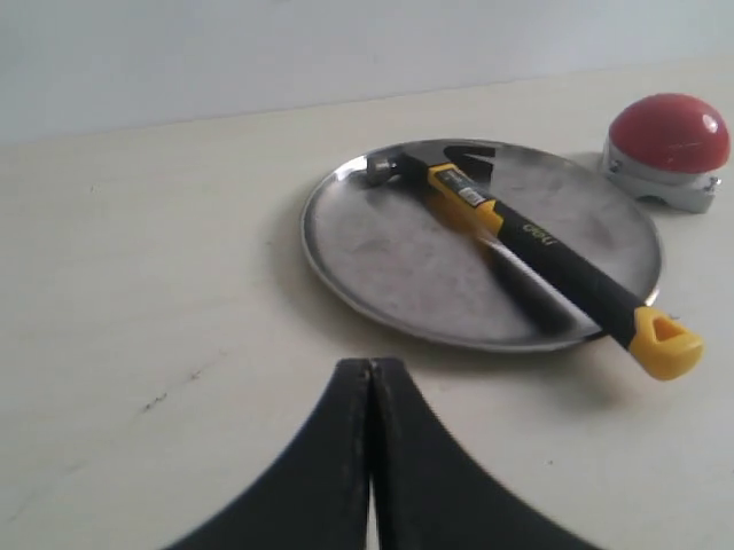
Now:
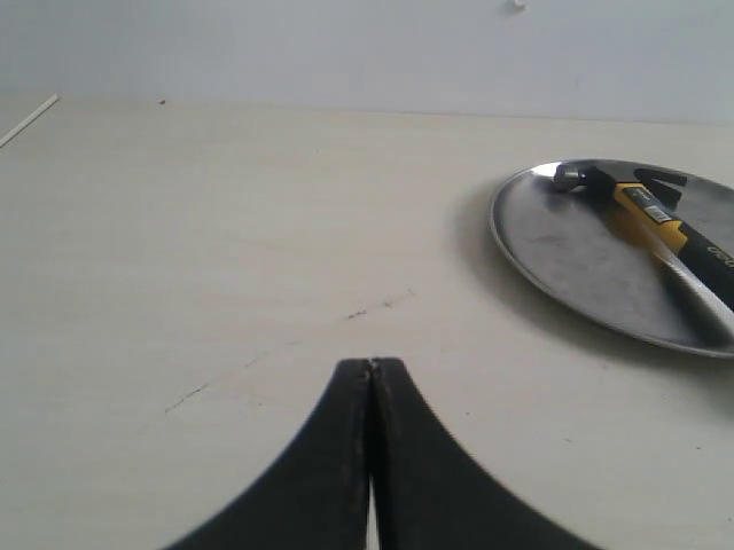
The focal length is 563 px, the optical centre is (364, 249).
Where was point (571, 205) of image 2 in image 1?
[390, 198]
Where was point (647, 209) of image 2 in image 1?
[461, 192]
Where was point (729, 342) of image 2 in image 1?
[566, 326]
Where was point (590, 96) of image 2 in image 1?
[390, 73]
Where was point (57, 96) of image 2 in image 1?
out of view
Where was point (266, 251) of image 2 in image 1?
[25, 343]
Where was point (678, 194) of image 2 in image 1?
[490, 165]
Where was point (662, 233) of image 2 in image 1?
[479, 216]
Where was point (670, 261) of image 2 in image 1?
[494, 243]
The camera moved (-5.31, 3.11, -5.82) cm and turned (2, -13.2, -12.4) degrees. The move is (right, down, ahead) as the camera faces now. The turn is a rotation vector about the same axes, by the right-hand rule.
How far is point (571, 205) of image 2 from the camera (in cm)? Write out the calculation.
In image 1: (390, 198)
Lens distortion: small
Corrected for the turn = (390, 198) rotated by (-2, 13.2, 12.4) degrees = (531, 237)
Disparity in x = 531 - 571 = -40 px
Pixels from centre = 531 - 364 = 167 px
Depth = (focal length * move right - pixels from centre * move ahead) / disparity = (563 * (-5.31) - 167 * (-5.82)) / (-40) = (-2989.53 - (-971.94)) / (-40) = -2017.59 / (-40) = 50.4 cm
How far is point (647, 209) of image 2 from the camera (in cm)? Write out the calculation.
In image 1: (461, 192)
Lens distortion: small
Corrected for the turn = (461, 192) rotated by (-2, 13.2, 12.4) degrees = (610, 247)
Disparity in y = 247 - 209 = 38 px
Pixels from centre = 247 - 249 = -2 px
Depth = (focal length * move down - pixels from centre * move ahead) / disparity = (563 * 3.11 - (-2) * (-5.82)) / 38 = (1750.93 - 11.64) / 38 = 1739.29 / 38 = 45.8 cm
